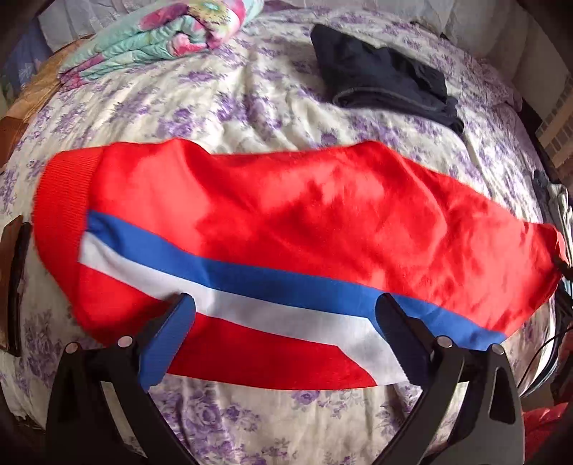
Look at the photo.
For this photo, is the point at 205,370 or the point at 191,228 closer to the camera?
The point at 205,370.

what is distance of the point at 336,239 to the camera
13.9 cm.

At what distance from the camera does the point at 278,190 appear?
14.0 cm.

How far off is the point at 235,214 from whoever took this picture?
13.7 cm.

The point at 395,304 — depth?
9.3 cm.

How far back from the lens is the point at 454,156?
21.6 cm.

